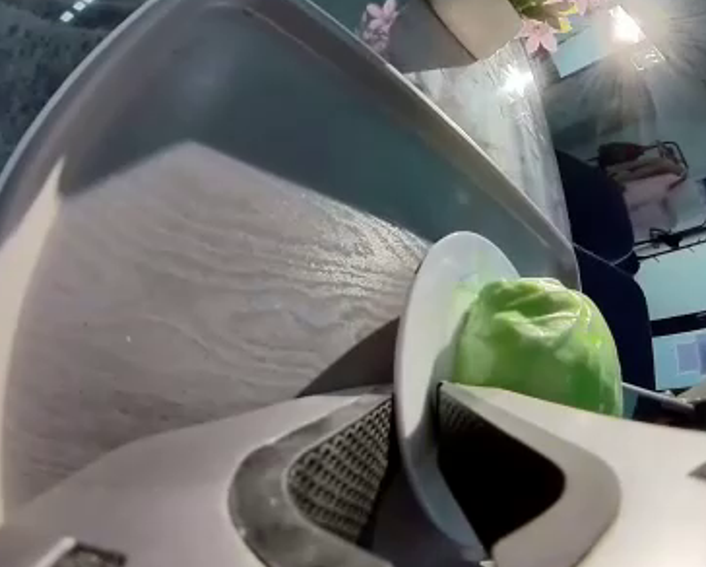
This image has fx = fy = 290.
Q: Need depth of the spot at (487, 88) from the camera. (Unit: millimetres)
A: The spot at (487, 88) sits about 295 mm away.
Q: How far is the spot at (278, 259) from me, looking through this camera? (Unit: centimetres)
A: Maybe 10.1 cm.
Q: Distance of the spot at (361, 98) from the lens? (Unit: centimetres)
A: About 13.2 cm.
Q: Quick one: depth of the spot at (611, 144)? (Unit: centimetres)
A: It's about 213.4 cm away.
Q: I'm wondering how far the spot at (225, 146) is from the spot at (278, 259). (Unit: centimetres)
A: Best guess: 4.3 cm.
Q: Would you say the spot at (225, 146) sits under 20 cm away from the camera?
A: yes
